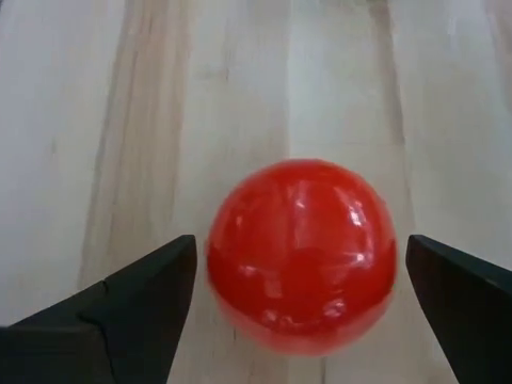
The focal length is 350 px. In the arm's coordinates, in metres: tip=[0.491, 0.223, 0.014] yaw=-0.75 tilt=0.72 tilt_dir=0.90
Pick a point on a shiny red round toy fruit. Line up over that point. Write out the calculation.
Shiny red round toy fruit: pixel (303, 246)
Where the gripper would land: (313, 250)
Error right in the image ≈ -0.003 m
Error up in the image ≈ -0.003 m
Image right, in the arm's axes = (cos(yaw), sin(yaw)) = (cos(-0.75), sin(-0.75)) = (0.732, -0.682)
Image up, in the arm's axes = (-sin(yaw), cos(yaw)) = (0.682, 0.732)
Move = error right · image right + error up · image up = -0.003 · (0.732, -0.682) + (-0.003) · (0.682, 0.732) = (-0.004, 0.000) m
New position = tip + move = (0.491, 0.223) + (-0.004, 0.000) = (0.487, 0.223) m
Length of the move = √((-0.004)² + 0.000²) = 0.004 m
Lined up before the move (within 0.02 m)? 0.004 < 0.02, so yes
